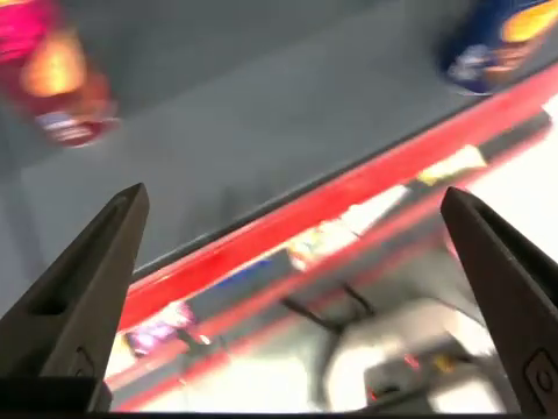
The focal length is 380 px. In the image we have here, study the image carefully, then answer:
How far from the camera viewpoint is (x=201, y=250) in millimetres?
301

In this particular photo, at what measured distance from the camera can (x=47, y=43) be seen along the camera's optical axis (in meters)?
0.242

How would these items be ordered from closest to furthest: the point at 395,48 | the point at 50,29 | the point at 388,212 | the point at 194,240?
the point at 50,29 → the point at 194,240 → the point at 395,48 → the point at 388,212

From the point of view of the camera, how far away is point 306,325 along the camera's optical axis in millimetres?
1075

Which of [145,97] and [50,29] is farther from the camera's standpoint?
[145,97]

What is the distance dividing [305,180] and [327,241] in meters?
0.402

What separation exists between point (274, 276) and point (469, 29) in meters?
0.495

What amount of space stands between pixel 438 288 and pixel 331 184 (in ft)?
3.234

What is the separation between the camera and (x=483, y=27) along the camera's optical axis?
0.282 meters

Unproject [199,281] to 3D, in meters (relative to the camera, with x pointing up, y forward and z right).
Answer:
(-0.061, 0.317, -0.068)

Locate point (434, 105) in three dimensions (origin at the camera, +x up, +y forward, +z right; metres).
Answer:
(0.091, 0.338, 0.135)

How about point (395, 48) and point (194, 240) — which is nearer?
point (194, 240)

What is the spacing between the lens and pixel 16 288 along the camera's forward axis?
11.52 inches

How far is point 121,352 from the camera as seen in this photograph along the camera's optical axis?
65.1 centimetres

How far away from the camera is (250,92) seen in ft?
1.145

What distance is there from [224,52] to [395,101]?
0.546ft

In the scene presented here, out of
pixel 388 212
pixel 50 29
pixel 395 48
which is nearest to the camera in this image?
pixel 50 29

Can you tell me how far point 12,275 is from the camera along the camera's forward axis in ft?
0.974

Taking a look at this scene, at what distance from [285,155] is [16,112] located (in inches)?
10.10

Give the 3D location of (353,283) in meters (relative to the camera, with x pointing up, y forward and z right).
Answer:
(-0.212, 1.075, 0.210)

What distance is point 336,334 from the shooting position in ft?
3.541

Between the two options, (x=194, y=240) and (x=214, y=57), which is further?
(x=214, y=57)

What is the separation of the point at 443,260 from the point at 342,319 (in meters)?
0.373
